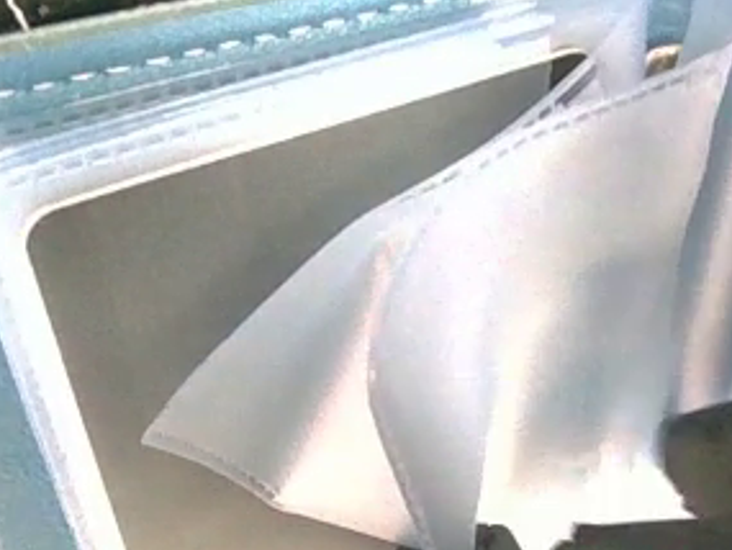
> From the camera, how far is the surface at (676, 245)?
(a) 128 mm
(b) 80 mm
(a)
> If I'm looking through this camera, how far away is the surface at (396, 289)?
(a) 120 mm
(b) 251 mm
(a)
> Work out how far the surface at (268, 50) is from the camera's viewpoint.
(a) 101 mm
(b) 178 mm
(a)
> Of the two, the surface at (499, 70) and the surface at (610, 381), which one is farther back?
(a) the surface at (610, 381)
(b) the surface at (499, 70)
(a)
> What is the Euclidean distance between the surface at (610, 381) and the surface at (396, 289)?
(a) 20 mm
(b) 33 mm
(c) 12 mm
(b)
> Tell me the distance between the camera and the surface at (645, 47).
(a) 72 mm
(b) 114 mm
(b)
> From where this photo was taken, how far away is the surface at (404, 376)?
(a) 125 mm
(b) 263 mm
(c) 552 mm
(a)
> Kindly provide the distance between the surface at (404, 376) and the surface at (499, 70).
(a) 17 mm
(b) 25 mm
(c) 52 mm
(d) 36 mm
(d)
